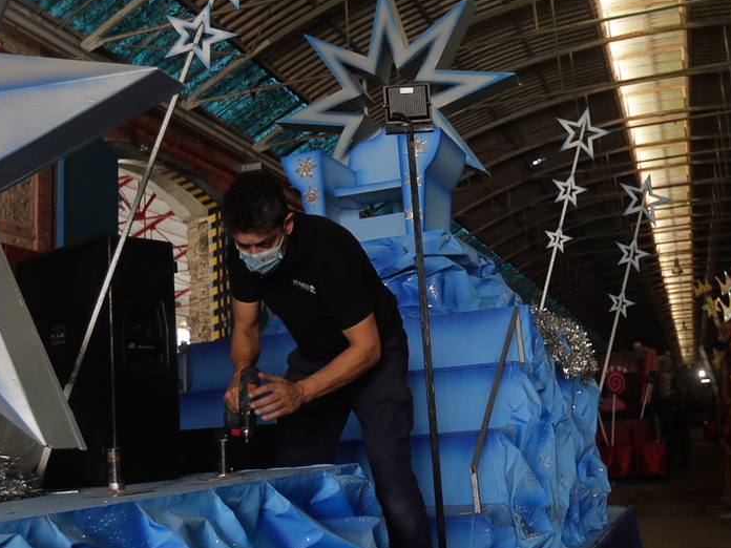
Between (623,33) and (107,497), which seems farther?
(623,33)

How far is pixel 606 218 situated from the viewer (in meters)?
20.5

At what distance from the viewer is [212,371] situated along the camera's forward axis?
12.6 feet

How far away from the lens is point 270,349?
3.62m

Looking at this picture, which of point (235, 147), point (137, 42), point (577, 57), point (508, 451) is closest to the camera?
point (508, 451)

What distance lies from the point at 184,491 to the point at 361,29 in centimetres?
976

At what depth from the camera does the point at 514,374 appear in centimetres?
324

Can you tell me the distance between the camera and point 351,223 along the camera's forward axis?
15.0ft

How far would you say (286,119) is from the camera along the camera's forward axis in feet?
16.8

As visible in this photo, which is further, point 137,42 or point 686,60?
point 686,60

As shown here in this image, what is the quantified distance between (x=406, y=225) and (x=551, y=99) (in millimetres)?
10327

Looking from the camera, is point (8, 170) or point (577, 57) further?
point (577, 57)

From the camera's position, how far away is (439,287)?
385 cm

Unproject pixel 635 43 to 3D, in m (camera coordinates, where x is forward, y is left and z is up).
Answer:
(13.48, -4.15, 3.54)

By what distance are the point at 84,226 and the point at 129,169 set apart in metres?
2.46

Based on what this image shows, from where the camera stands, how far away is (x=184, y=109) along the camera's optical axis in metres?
9.72

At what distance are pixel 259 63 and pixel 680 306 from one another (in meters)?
25.6

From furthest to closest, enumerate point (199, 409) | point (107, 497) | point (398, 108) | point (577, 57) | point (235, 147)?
1. point (577, 57)
2. point (235, 147)
3. point (199, 409)
4. point (398, 108)
5. point (107, 497)

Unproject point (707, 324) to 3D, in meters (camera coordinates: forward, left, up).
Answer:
(21.36, -8.33, -1.24)

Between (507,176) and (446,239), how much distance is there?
1289cm

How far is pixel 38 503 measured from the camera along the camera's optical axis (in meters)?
1.61

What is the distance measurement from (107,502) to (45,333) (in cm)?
134

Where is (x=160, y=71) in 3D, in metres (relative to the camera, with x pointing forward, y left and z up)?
(1.70, 0.39, 0.38)
